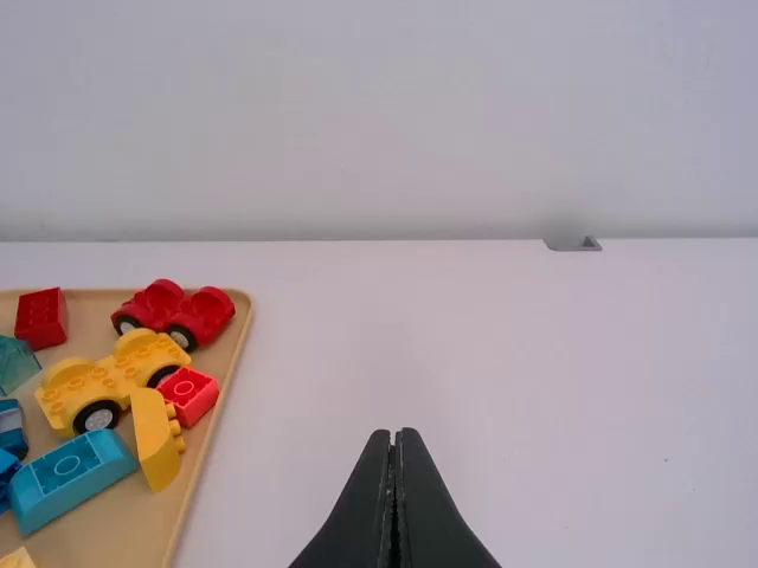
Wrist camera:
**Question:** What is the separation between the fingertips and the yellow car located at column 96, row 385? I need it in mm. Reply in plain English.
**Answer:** Measured at the fingertips, my distance to the yellow car located at column 96, row 385 is 315 mm.

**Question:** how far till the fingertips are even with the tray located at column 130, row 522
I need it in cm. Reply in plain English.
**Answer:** The approach depth from the fingertips to the tray located at column 130, row 522 is about 11.0 cm.

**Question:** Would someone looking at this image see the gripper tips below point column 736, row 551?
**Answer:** No.

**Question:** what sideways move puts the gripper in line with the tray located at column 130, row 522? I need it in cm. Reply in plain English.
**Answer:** I need to move sideways to line up with the tray located at column 130, row 522, and the move is 15.2 cm to the left.

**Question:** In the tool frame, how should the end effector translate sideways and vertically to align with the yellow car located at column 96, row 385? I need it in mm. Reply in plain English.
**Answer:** In the gripper's own frame, pointing the fingers straight at the yellow car located at column 96, row 385 calls for a shift of 210 mm to the left and 134 mm down.

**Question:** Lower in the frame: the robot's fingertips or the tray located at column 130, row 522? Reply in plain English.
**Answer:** In the frame, the tray located at column 130, row 522 appears lower than the robot's fingertips.

